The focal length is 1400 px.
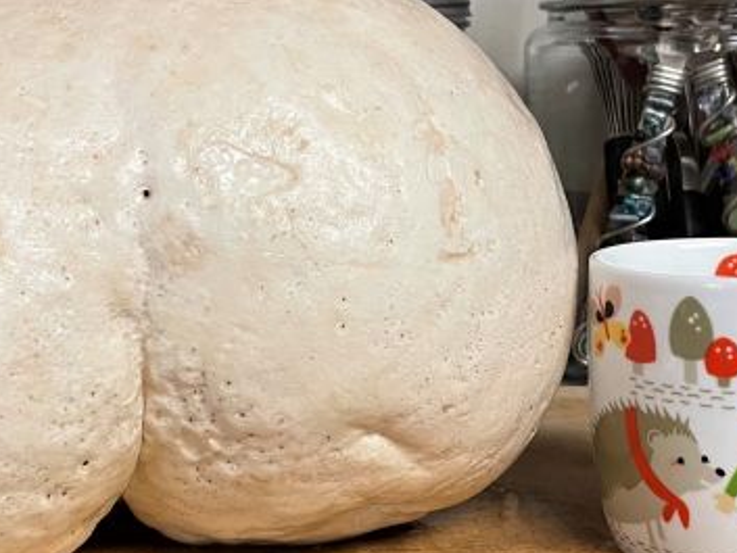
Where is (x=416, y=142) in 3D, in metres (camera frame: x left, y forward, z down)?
(-0.02, 0.61, -0.06)

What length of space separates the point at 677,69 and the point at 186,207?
44 centimetres

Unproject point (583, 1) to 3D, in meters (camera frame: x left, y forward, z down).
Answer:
(-0.14, 0.92, -0.18)

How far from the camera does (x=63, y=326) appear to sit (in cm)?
56

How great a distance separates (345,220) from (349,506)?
0.44 feet

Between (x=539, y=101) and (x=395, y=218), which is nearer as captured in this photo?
(x=395, y=218)

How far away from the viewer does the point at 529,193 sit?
2.13ft

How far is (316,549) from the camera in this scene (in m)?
0.67

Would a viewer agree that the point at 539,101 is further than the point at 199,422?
Yes

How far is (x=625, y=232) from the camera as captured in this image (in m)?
0.94

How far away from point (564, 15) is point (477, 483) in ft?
1.33

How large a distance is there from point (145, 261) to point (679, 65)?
0.46 meters

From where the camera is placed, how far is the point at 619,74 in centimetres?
96

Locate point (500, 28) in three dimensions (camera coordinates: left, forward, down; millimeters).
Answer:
(-113, 1215, -213)

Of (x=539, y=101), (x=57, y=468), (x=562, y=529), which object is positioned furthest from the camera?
(x=539, y=101)

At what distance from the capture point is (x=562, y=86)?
107cm

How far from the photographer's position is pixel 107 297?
0.57 m

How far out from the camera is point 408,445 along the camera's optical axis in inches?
24.5

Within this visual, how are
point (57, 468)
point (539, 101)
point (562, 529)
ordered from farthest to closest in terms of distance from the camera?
1. point (539, 101)
2. point (562, 529)
3. point (57, 468)

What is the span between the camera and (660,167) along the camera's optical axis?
3.03 feet

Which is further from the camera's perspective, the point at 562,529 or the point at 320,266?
the point at 562,529

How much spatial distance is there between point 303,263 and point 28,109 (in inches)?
5.1

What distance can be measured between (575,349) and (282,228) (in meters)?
0.49
